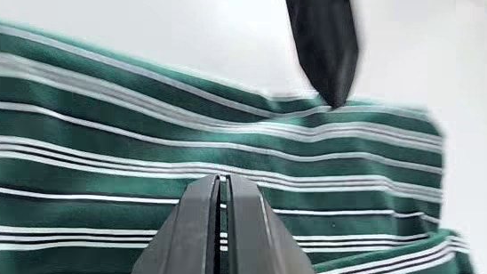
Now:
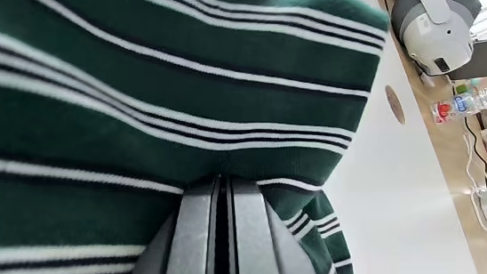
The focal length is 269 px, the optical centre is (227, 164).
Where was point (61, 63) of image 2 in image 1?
[300, 159]
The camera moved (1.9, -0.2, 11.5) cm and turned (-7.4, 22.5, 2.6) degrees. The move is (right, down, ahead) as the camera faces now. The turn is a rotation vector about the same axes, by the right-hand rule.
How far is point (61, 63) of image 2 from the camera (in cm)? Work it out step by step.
In image 1: (300, 159)
Lens distortion: small
Without the rotation = (300, 159) rotated by (7.4, -22.5, -2.6) degrees = (191, 123)
Parallax in x = 191 − 61 = 130 px
Pixels from centre = 191 − 227 = -36 px
Depth = (focal length × move right − pixels from centre × move ahead) / parallax = (269 × 1.9 − (-36) × 11.5) / 130 = (511.1 − (-414)) / 130 = 925.1 / 130 = 7.1 cm
